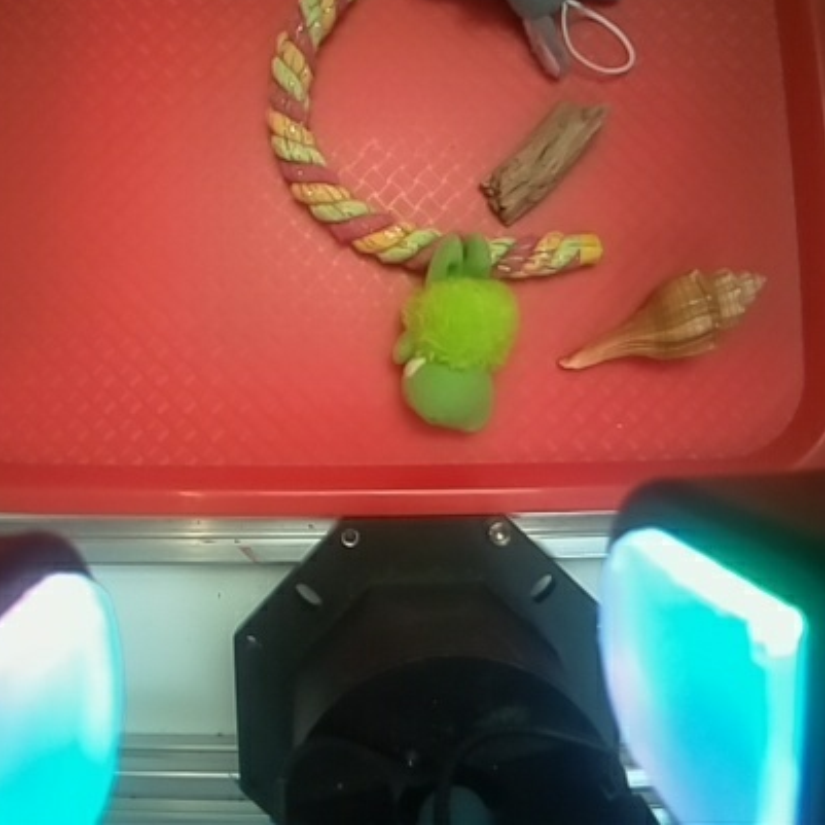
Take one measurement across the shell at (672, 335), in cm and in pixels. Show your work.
Actual span ≈ 2.8 cm
Edge pixels: (646, 300), (688, 356)
Apparent span = √((688 - 646)² + (356 - 300)²) = 70 px
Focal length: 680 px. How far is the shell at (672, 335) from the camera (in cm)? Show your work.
Depth = focal length × actual span / apparent span = 680 × 2.8 / 70 = 27.2 cm
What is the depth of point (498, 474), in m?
0.277
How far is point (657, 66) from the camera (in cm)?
29.9
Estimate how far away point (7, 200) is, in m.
0.289
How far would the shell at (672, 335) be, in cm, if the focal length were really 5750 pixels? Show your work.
Depth = focal length × actual span / apparent span = 5750 × 2.8 / 70 = 230.0 cm
